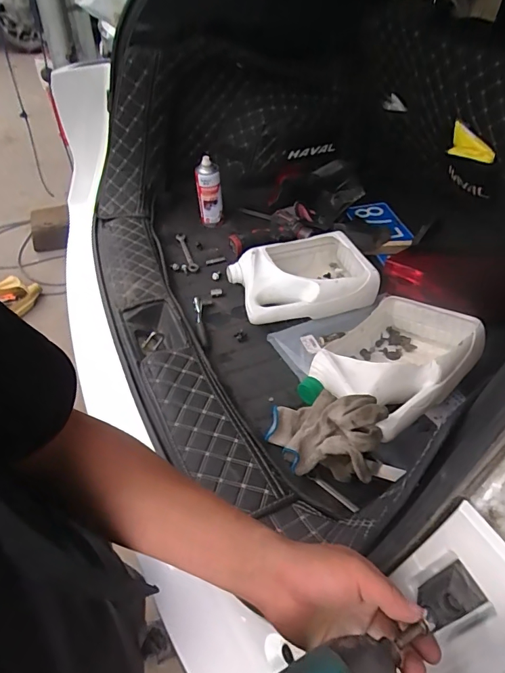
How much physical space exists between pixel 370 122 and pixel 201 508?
3.852 ft

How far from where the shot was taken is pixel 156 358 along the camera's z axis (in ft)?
2.608

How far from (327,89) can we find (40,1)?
1.457 meters

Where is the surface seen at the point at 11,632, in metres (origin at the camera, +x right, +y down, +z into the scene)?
(-0.146, 0.179, 0.254)

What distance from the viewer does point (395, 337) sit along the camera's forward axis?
0.883 meters

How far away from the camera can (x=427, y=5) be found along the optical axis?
1024 millimetres

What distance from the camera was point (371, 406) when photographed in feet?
2.050

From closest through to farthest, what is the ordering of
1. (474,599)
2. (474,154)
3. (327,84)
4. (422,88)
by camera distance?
(474,599) → (474,154) → (422,88) → (327,84)

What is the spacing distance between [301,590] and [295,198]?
1034 millimetres

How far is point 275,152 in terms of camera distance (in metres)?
1.274

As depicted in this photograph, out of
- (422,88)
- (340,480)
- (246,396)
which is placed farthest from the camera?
(422,88)

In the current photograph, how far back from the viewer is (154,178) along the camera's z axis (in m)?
1.192

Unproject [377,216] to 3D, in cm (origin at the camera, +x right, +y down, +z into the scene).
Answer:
(36.1, -34.7, 121.0)

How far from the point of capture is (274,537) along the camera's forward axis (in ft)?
1.123

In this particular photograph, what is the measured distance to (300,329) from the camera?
913mm

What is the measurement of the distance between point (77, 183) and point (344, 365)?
3.530 feet

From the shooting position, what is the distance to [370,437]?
61.7 centimetres

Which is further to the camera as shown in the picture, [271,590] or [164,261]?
[164,261]

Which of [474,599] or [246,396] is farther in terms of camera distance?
[246,396]

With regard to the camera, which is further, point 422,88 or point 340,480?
point 422,88

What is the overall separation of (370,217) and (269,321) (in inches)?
21.45

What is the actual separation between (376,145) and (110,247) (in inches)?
30.90

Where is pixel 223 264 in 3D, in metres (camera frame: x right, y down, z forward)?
(-0.074, -0.182, 1.056)
